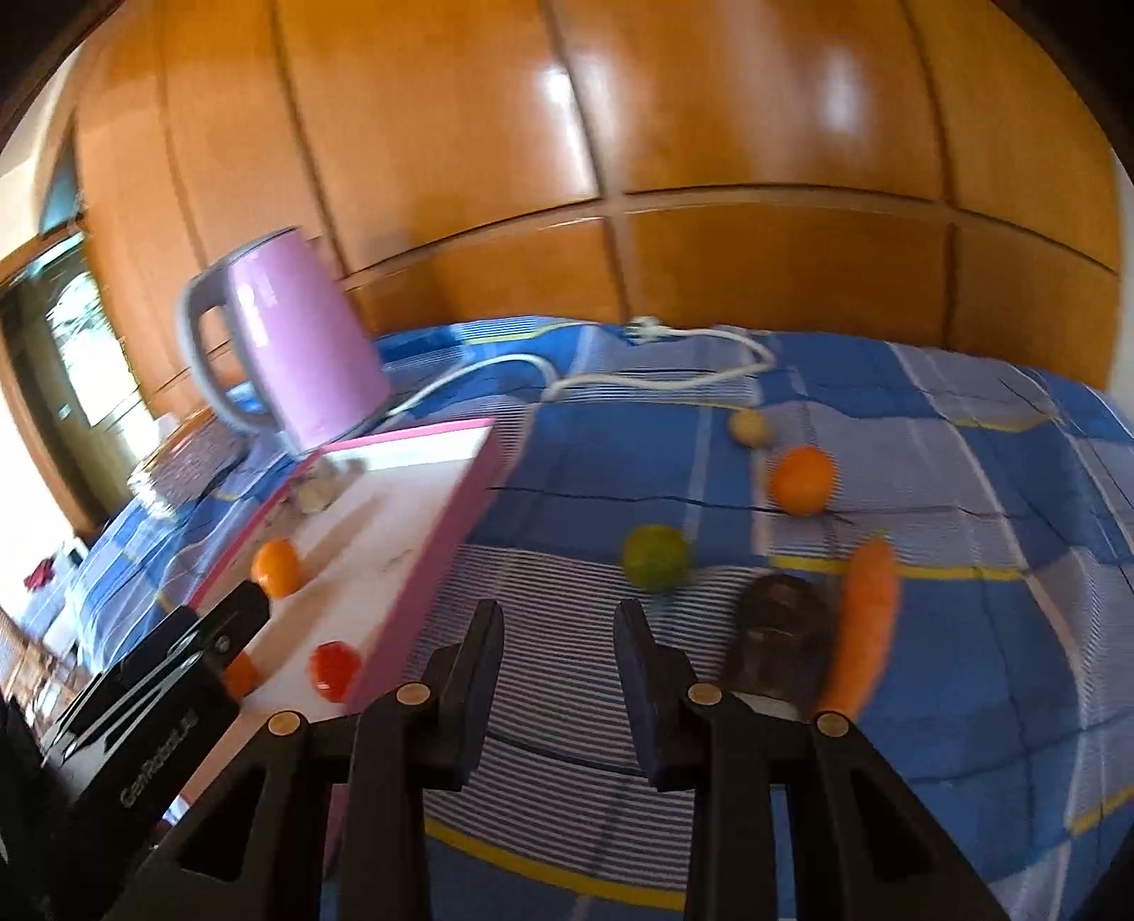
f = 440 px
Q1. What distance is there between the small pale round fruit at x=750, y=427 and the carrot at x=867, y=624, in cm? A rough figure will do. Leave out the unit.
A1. 16

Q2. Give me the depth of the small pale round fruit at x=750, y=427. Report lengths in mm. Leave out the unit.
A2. 269

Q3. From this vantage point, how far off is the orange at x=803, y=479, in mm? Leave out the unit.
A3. 206

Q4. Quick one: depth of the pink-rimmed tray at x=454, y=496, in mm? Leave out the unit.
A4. 240

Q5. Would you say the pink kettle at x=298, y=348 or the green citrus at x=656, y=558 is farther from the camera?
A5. pink kettle

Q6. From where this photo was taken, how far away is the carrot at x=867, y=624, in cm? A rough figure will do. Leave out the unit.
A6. 14

